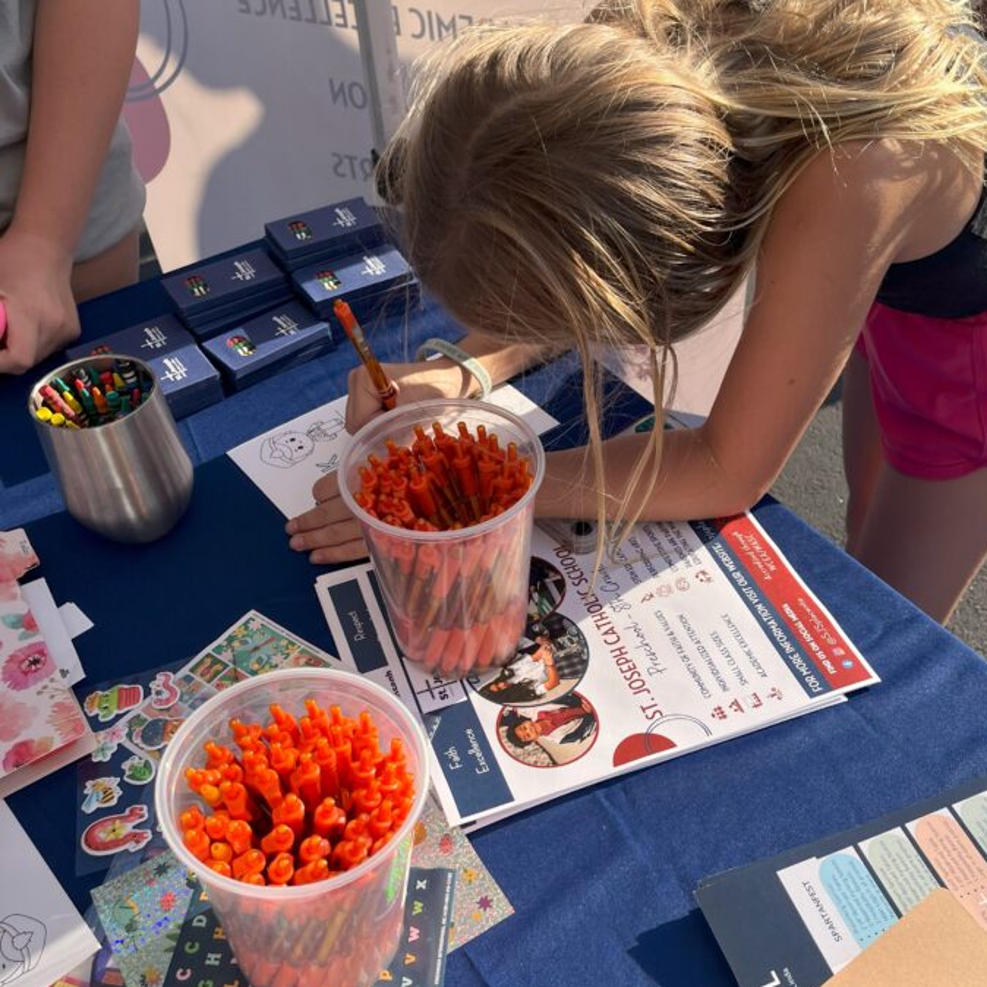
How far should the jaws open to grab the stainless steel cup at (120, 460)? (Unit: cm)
7.5 centimetres.
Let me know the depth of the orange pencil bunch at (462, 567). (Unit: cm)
69.9 centimetres.
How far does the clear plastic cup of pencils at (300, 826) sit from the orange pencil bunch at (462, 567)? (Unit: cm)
17.1 centimetres.
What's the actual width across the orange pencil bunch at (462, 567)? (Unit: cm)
8.2 centimetres.
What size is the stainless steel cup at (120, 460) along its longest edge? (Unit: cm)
11.4 centimetres.
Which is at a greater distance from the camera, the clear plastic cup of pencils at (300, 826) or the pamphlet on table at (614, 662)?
The pamphlet on table.
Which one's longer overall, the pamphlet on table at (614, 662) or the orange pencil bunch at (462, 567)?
The pamphlet on table.
